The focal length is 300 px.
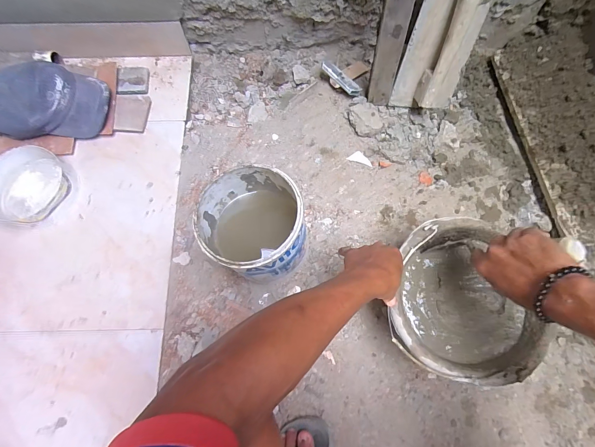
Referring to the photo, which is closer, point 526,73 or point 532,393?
point 532,393

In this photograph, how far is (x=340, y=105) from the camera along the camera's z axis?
75.0 cm

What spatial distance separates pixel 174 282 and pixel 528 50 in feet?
3.243

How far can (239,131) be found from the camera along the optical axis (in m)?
0.748

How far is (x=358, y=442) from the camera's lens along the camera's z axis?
0.531m

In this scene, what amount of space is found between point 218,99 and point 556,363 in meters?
0.933

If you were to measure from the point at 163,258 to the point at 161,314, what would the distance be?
0.118 meters

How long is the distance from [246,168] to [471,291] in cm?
44.2

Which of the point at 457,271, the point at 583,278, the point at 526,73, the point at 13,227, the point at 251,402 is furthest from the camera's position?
the point at 526,73

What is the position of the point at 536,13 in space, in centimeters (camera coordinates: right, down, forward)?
(54.5, -47.8, 68.6)

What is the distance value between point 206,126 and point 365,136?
390 millimetres

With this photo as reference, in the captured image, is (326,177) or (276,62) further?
(276,62)

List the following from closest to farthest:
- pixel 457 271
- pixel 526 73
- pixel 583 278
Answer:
pixel 583 278 → pixel 457 271 → pixel 526 73

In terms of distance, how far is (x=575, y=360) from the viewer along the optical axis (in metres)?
0.578

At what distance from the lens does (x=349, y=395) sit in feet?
1.836

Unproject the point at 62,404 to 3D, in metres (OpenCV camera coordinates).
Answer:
(-0.444, 0.341, 0.568)

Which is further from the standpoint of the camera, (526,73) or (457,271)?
(526,73)

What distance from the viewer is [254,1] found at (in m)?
0.667

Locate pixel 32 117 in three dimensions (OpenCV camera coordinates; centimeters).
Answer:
(-57.4, -22.9, 65.2)

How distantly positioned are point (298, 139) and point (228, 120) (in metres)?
0.185

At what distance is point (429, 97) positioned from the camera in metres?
0.667

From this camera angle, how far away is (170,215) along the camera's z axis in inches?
26.58

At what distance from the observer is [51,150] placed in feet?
2.203
